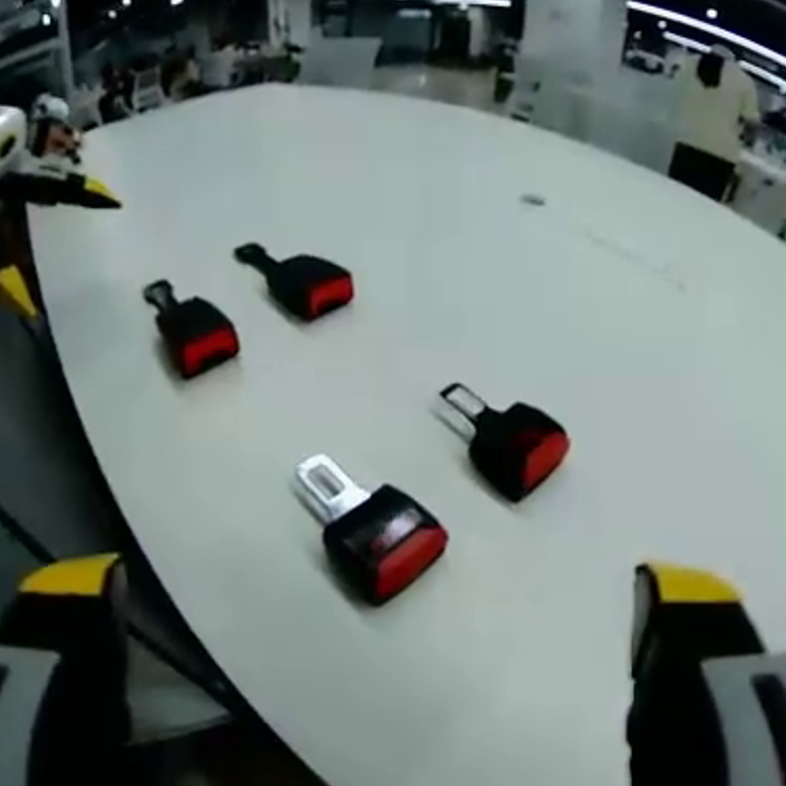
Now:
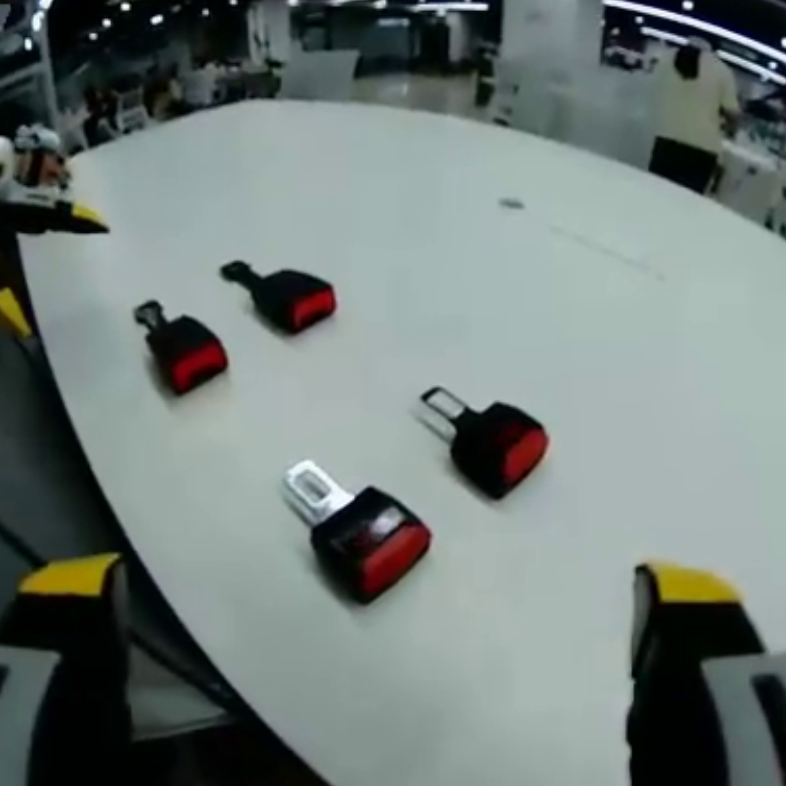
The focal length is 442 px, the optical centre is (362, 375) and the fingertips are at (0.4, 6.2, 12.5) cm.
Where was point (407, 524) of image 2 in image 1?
[424, 526]
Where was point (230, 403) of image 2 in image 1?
[242, 389]
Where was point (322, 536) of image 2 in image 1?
[335, 535]
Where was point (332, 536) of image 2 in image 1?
[345, 536]
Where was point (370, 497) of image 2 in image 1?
[386, 496]
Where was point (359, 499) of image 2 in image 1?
[375, 497]
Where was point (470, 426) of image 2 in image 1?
[489, 425]
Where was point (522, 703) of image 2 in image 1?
[529, 707]
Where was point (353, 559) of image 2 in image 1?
[367, 561]
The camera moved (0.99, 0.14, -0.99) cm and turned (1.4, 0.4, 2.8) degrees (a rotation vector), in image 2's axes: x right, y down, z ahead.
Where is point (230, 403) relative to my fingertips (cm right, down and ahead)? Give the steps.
Match in image 1: (242, 389)
Lens distortion: small
With the camera's turn undone = (242, 389) rotated by (-1.4, -0.4, -2.8) degrees = (240, 406)
Parallax in x = 240 - 230 = 10 px
Pixels from centre = 240 - 362 = -122 px
Depth = (focal length * move right - pixels from centre * move ahead) / parallax = (442 * 0.99 - (-122) * (-0.99)) / 10 = (437.58 - 120.78) / 10 = 316.8 / 10 = 31.7 cm
Right of the camera ≈ -9.8 cm
Down from the camera ≈ 2.1 cm
From the fingertips = (right, down, depth) - fingertips = (-9.8, 2.1, 31.7) - (0.4, 6.2, 12.5) = (-10.2, -4.1, 19.2) cm
Between the fingers? no
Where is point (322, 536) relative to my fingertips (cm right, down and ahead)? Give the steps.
Match in image 1: (335, 535)
Lens distortion: too large to triangulate
Depth ≈ 21.3 cm
Right of the camera ≈ -2.0 cm
Down from the camera ≈ 8.2 cm
From the fingertips = (right, down, depth) - fingertips = (-2.0, 8.2, 21.3) - (0.4, 6.2, 12.5) = (-2.4, 2.0, 8.8) cm
Between the fingers? no
